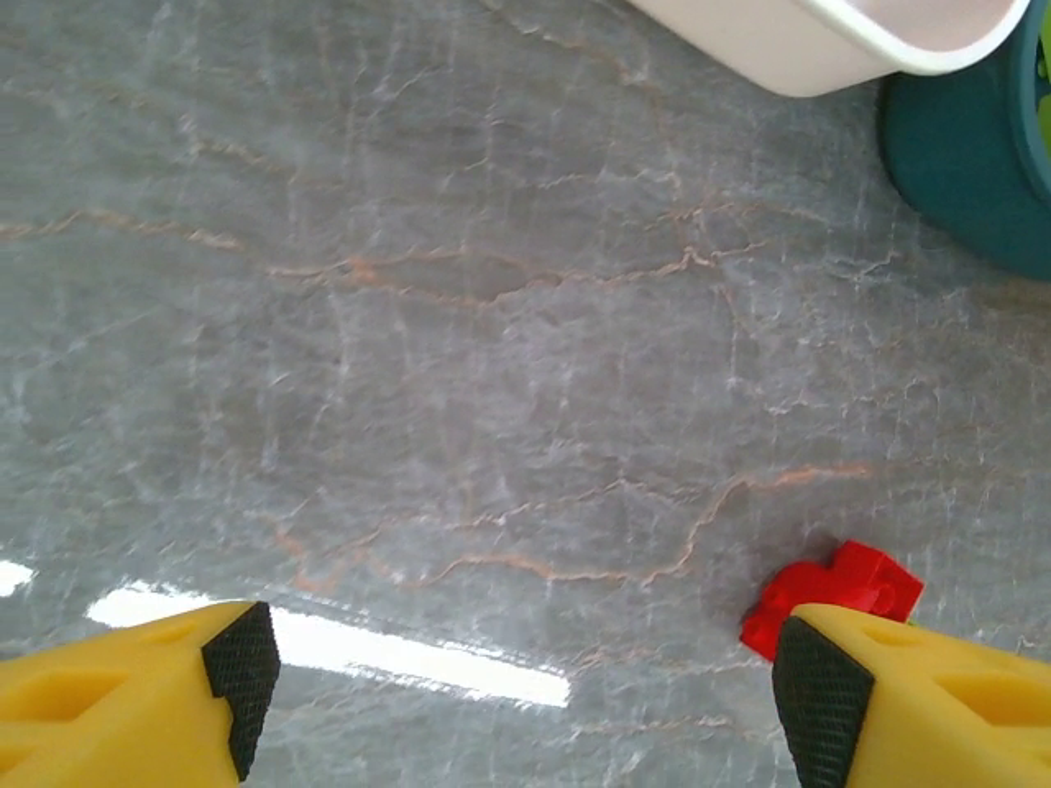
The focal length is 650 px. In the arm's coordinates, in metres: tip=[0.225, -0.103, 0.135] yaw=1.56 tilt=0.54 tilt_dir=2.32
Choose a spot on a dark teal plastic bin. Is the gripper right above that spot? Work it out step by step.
Dark teal plastic bin: at (964, 151)
Spot straight below the gripper: (375, 470)
Gap right in the image ~ 0.212 m
Gap up in the image ~ 0.109 m
Image right, in the arm's axes = (cos(yaw), sin(yaw)) = (cos(1.56), sin(1.56)) = (0.011, 1.000)
Image up, in the arm's axes = (-sin(yaw), cos(yaw)) = (-1.000, 0.011)
Move = gap right * image right + gap up * image up = 0.212 * (0.011, 1.000) + 0.109 * (-1.000, 0.011) = (-0.107, 0.213) m
New position = tip + move = (0.225, -0.103) + (-0.107, 0.213) = (0.118, 0.110) m
Length of the move = sqrt((-0.107)**2 + 0.213**2) = 0.238 m
Lined up (within 0.02 m)? 0.238 >= 0.02, so no
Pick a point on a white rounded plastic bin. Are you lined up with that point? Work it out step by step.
White rounded plastic bin: at (797, 48)
Spot straight below the gripper: (375, 470)
Gap right in the image ~ 0.131 m
Gap up in the image ~ 0.134 m
Image right, in the arm's axes = (cos(yaw), sin(yaw)) = (cos(1.56), sin(1.56)) = (0.011, 1.000)
Image up, in the arm's axes = (-sin(yaw), cos(yaw)) = (-1.000, 0.011)
Move = gap right * image right + gap up * image up = 0.131 * (0.011, 1.000) + 0.134 * (-1.000, 0.011) = (-0.133, 0.132) m
New position = tip + move = (0.225, -0.103) + (-0.133, 0.132) = (0.092, 0.029) m
Length of the move = sqrt((-0.133)**2 + 0.132**2) = 0.187 m
Lined up (within 0.02 m)? 0.187 >= 0.02, so no
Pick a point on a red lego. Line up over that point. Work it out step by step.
Red lego: at (866, 581)
Spot straight below the gripper: (375, 470)
Gap right in the image ~ 0.192 m
Gap up in the image ~ -0.059 m
Image right, in the arm's axes = (cos(yaw), sin(yaw)) = (cos(1.56), sin(1.56)) = (0.011, 1.000)
Image up, in the arm's axes = (-sin(yaw), cos(yaw)) = (-1.000, 0.011)
Move = gap right * image right + gap up * image up = 0.192 * (0.011, 1.000) + (-0.059) * (-1.000, 0.011) = (0.061, 0.191) m
New position = tip + move = (0.225, -0.103) + (0.061, 0.191) = (0.286, 0.088) m
Length of the move = sqrt(0.061**2 + 0.191**2) = 0.201 m
Lined up before the move (within 0.02 m)? 0.201 >= 0.02, so no
